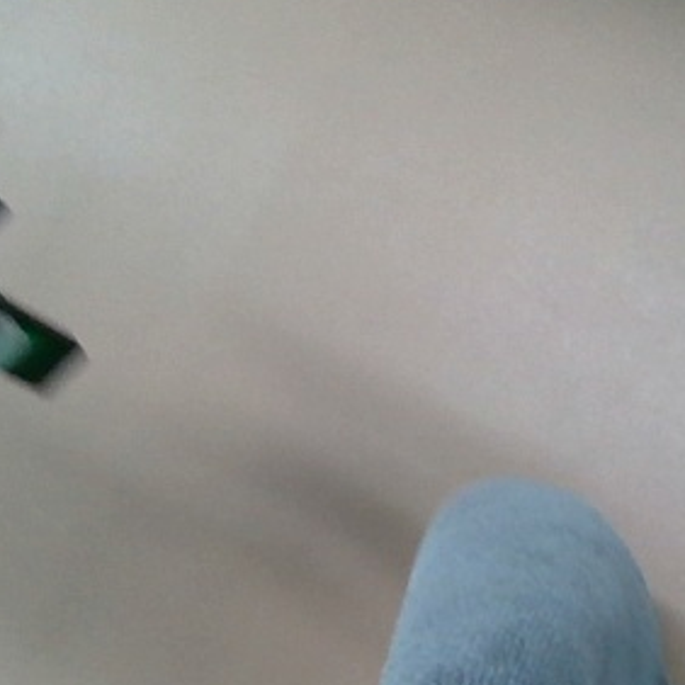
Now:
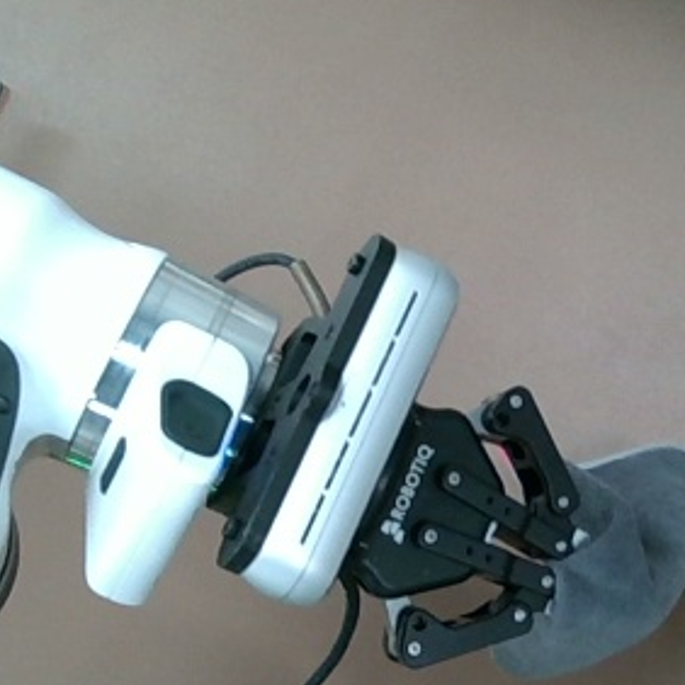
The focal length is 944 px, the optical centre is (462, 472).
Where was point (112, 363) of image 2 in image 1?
moved
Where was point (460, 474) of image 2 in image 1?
moved
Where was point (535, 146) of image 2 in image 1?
[471, 112]
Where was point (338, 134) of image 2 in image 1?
[269, 104]
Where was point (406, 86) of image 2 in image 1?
[337, 52]
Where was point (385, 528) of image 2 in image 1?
moved
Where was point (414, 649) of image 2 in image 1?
moved
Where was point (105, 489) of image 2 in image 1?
moved
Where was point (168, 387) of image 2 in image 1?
moved
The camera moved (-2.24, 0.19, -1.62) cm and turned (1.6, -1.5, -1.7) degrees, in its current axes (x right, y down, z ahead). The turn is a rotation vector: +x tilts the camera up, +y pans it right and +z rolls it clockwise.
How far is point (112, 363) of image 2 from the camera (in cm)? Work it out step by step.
In image 1: it moved, so can't triangulate
Estimated depth ~ 33.0 cm
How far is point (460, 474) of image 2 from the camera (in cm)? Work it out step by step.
In image 1: it moved, so can't triangulate
Estimated depth ~ 36.5 cm
